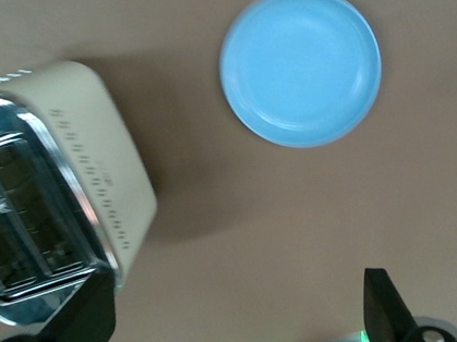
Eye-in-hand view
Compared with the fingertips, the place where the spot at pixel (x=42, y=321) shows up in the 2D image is lower.
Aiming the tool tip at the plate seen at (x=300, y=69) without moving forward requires 5 centimeters right and 9 centimeters up.
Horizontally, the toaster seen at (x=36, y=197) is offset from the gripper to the left.
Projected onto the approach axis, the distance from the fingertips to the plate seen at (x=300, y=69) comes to 39 centimeters.
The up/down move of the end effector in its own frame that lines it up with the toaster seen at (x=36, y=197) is 4 centimeters down.
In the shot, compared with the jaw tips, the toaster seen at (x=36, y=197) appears higher.
